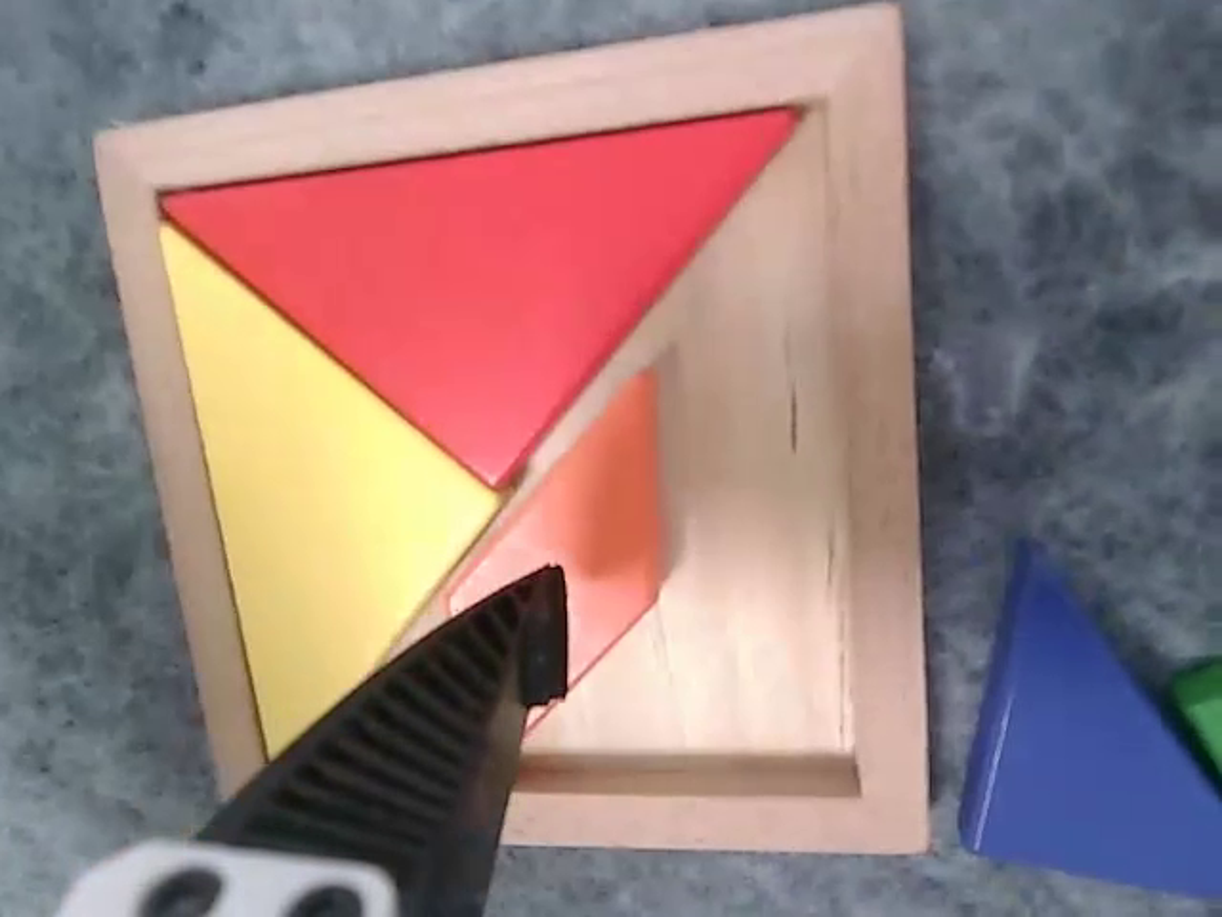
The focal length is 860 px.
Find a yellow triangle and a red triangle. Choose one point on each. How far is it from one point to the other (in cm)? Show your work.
Yellow triangle: pixel (316, 518), depth ≈ 14.8 cm
Red triangle: pixel (480, 268), depth ≈ 13.3 cm
Offset in the image plane ≈ 5.0 cm
Depth offset = 14.8 - 13.3 = 1.5 cm
Distance = √(offset in the image plane² + depth offset²) = √(5.0² + 1.5²) = 5.2 cm
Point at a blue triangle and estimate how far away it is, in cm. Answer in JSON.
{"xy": [1079, 767], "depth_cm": 12.7}
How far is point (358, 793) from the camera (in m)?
0.08
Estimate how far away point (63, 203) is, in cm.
15.3
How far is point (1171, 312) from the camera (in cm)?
11.9
